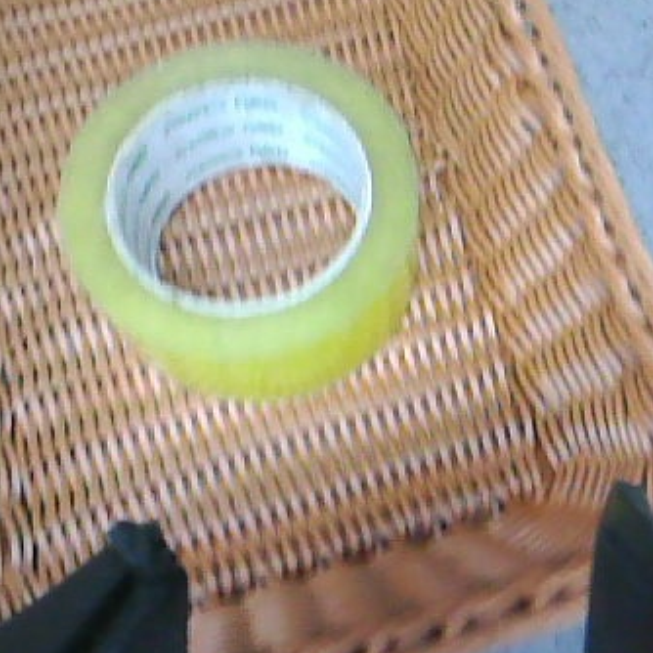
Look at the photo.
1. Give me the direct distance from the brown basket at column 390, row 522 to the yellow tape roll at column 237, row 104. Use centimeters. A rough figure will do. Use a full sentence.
The distance separating the brown basket at column 390, row 522 and the yellow tape roll at column 237, row 104 is roughly 15 cm.
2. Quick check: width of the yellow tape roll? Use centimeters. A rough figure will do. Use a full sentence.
To grasp the yellow tape roll, the gripper must open about 11 cm.
